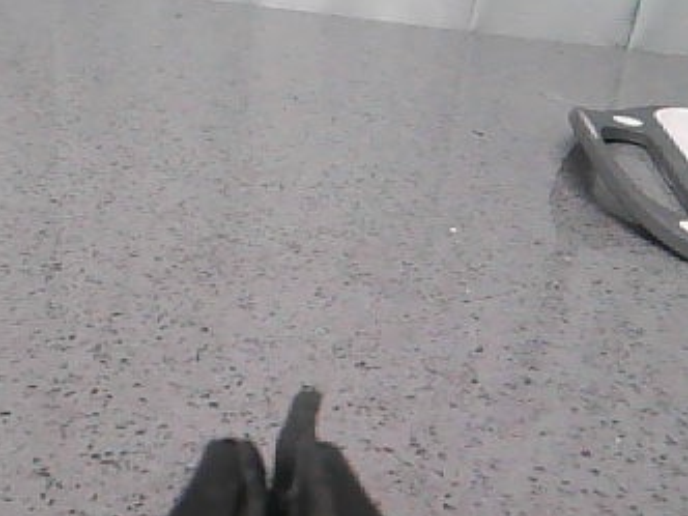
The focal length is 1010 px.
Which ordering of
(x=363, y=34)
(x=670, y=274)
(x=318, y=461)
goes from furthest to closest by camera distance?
(x=363, y=34) > (x=670, y=274) > (x=318, y=461)

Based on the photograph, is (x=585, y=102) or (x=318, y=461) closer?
(x=318, y=461)

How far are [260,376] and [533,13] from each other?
1.769ft

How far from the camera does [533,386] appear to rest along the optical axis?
0.30 m

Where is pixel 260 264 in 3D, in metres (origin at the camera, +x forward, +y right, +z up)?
(0.356, -0.030, -0.002)

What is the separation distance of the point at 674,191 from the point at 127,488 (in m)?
0.32

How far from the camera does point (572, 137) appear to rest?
21.26 inches

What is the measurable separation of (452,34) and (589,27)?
0.10 m

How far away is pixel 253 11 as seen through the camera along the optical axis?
2.442 feet

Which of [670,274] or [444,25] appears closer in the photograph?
[670,274]

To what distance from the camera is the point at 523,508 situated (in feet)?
0.81

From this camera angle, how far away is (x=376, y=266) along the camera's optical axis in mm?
366

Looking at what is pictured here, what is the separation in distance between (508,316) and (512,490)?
0.10 metres

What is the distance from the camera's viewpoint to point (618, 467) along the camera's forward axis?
271 mm

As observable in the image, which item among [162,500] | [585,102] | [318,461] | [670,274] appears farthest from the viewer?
[585,102]

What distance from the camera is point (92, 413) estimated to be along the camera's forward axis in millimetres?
260

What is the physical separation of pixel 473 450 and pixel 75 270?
0.15 meters

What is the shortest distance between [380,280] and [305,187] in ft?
0.29

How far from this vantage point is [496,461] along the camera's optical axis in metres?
0.27

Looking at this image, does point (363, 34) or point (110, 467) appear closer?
point (110, 467)

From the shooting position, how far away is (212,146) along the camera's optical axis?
464 millimetres

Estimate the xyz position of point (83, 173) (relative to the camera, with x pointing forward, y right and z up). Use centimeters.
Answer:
(41.6, -10.8, 3.5)

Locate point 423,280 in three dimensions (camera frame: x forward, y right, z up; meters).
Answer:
(0.361, 0.028, -0.008)
